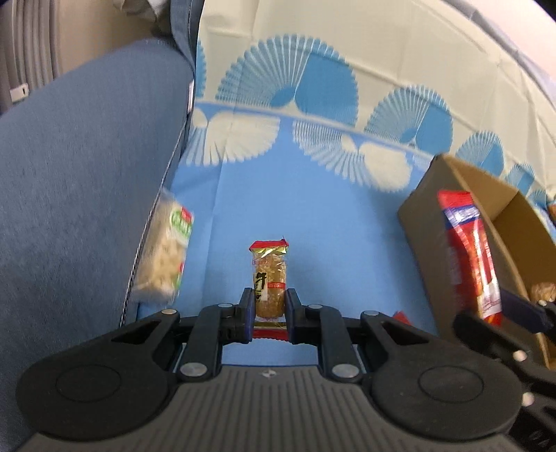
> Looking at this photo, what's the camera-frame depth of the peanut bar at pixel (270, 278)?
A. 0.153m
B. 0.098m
A
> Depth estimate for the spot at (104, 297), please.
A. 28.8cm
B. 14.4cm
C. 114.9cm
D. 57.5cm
B
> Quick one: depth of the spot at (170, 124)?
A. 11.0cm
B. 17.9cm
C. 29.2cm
C
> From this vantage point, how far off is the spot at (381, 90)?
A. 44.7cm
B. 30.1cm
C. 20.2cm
A
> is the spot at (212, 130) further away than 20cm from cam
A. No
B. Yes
B
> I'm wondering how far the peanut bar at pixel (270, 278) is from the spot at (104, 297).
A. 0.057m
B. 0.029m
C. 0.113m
C
